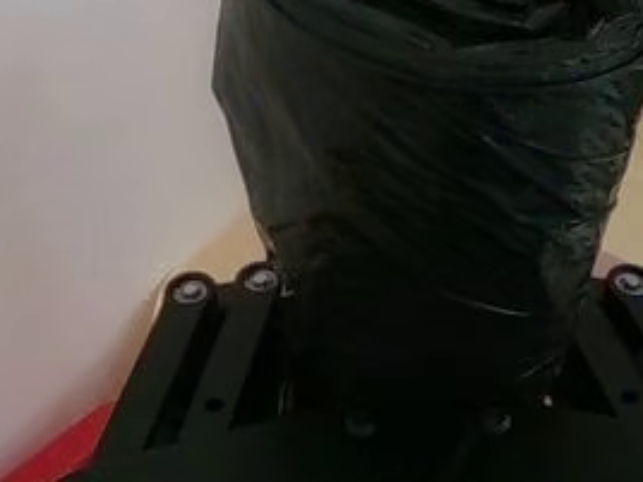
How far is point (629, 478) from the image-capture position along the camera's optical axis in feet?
0.37

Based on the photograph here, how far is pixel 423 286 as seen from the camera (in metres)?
0.12

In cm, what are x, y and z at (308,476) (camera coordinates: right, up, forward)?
(-0.1, -2.7, 11.5)

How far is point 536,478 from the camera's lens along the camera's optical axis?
0.371 feet

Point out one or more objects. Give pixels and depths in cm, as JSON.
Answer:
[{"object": "roll", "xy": [440, 111], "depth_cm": 9.5}]

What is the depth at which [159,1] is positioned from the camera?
286 millimetres

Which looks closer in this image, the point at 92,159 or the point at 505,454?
the point at 505,454

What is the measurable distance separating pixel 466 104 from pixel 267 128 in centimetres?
2.8

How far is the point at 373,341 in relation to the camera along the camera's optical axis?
0.12m

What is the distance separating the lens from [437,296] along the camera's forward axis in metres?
0.12

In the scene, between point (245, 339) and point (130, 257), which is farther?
point (130, 257)

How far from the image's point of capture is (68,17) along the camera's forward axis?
251 millimetres

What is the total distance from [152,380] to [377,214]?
0.05 meters

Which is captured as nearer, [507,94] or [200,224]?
[507,94]

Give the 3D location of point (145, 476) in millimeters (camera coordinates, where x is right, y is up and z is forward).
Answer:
(-20, -27, 116)

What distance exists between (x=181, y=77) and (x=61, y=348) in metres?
0.09

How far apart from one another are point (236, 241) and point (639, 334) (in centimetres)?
26.2

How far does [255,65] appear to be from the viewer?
107 mm
